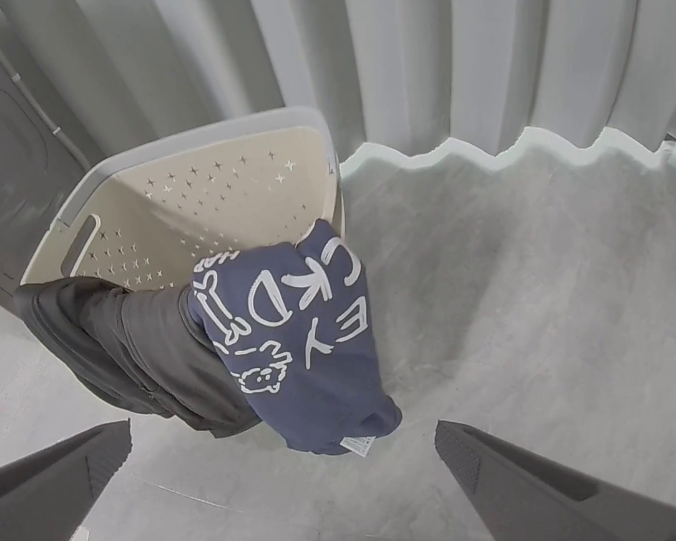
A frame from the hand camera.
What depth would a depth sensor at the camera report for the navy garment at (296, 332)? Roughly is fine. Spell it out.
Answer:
nine inches
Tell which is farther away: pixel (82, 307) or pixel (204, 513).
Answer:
pixel (204, 513)
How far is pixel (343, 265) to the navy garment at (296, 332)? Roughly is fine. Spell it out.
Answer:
two inches
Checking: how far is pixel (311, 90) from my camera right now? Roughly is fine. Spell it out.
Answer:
twenty-five inches
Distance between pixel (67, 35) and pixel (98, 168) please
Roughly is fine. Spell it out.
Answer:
twenty inches
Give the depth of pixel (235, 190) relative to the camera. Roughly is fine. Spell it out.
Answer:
eighteen inches
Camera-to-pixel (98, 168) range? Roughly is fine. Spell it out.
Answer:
fifteen inches
